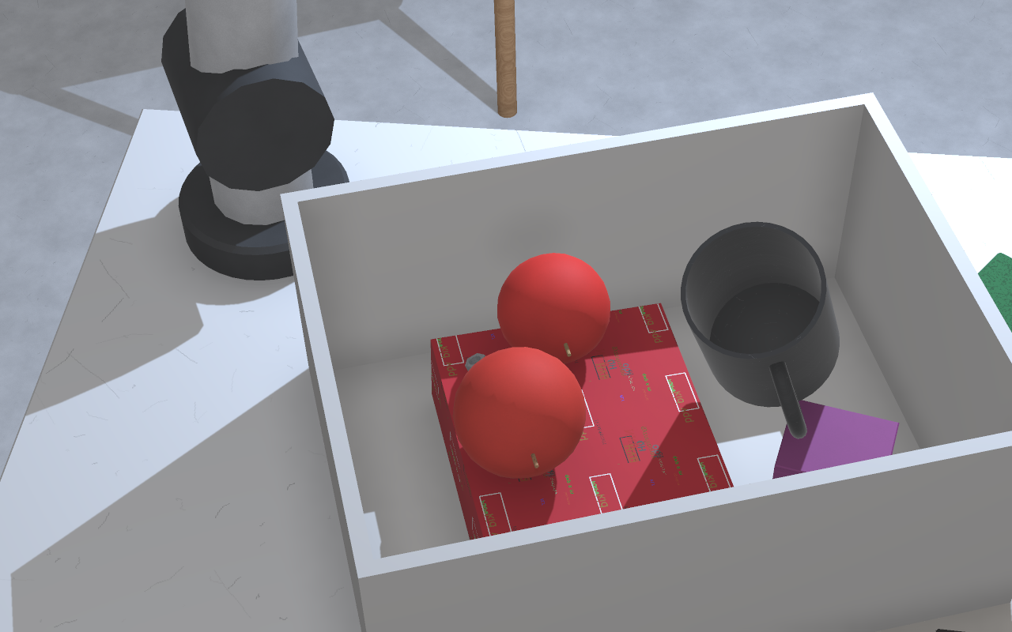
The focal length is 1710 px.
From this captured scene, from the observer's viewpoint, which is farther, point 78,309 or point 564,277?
point 78,309

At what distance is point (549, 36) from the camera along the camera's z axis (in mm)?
2583

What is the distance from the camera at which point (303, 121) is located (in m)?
1.191

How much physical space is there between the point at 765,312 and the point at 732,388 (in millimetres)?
61

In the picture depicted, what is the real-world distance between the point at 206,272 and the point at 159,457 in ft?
0.573

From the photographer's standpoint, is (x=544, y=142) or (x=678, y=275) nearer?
(x=678, y=275)

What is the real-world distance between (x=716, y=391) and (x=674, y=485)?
0.143m

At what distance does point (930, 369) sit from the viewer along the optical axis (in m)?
1.110

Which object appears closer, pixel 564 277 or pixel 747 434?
pixel 564 277

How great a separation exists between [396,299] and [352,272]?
44 mm

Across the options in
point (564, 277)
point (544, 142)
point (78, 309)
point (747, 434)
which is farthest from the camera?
point (544, 142)

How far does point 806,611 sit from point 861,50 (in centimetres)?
165.9

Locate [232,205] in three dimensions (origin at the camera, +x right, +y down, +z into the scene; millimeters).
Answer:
(-202, -81, 1262)

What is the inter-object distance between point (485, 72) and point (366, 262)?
1.426 meters

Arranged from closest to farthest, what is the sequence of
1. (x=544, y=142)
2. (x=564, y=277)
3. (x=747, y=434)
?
(x=564, y=277), (x=747, y=434), (x=544, y=142)

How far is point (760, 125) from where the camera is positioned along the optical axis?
3.714 feet

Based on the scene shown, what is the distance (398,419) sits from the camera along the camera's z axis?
3.877 ft

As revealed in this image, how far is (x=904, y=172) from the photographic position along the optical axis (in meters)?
1.094

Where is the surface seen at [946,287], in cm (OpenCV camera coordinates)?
(27.2, -1.7, 105.9)

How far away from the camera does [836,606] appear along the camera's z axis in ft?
3.378

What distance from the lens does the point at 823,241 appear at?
123.1cm

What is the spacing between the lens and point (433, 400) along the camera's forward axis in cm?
118.4

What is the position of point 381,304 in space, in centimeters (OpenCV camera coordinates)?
(-8.5, -0.8, 117.5)
